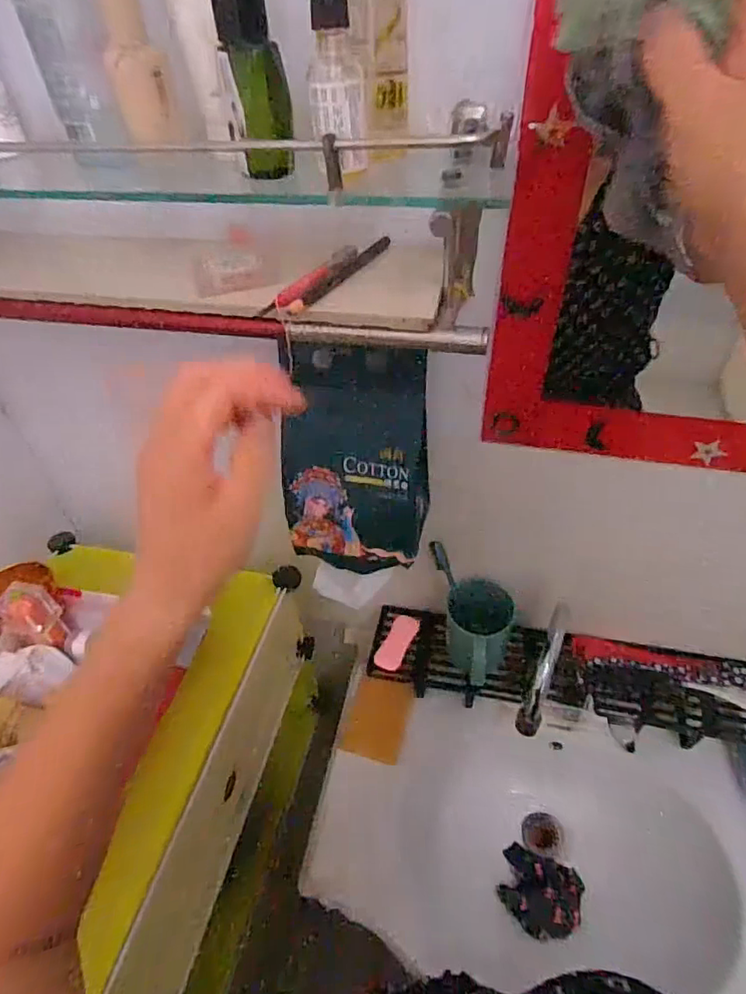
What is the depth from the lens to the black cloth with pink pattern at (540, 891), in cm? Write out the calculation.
Opposite edges: (539, 854), (540, 941)
Real size parallel to the image plane ≈ 11.1 cm
Apparent size = √((540 − 539)² + (941 − 854)²) = 87 px
Focal length ≈ 540 px
Distance from the camera = focal length × real size ÷ apparent size = 540 × 11.1 ÷ 87 = 68.9 cm
